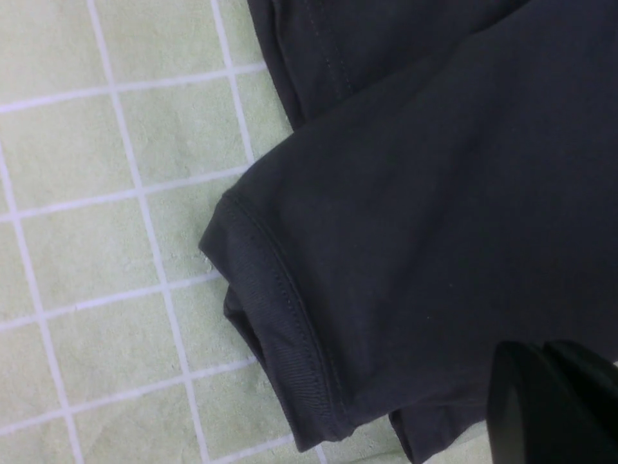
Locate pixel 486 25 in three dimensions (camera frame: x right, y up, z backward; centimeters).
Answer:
(7.6, 8.8, -25.0)

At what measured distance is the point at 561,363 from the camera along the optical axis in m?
0.103

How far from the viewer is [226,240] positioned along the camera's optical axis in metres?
0.227

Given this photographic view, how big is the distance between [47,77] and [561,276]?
0.729ft

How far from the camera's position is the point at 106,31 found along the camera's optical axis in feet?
0.754

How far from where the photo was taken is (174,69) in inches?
9.35

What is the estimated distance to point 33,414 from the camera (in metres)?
0.231

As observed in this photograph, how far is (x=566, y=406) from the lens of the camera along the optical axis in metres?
0.092

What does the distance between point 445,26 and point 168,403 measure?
0.199 meters

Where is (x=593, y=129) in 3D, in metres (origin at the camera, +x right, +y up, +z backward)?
(0.123, 0.044, -0.251)

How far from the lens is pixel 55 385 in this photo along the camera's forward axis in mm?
232

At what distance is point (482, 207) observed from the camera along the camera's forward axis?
23.8 cm

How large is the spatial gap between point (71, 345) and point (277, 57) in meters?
0.144

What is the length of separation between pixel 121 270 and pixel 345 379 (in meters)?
0.100

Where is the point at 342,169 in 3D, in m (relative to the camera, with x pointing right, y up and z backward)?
(0.014, 0.025, -0.233)

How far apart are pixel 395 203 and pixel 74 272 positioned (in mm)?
130

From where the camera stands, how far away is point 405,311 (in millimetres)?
229

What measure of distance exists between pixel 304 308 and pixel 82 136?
109 mm
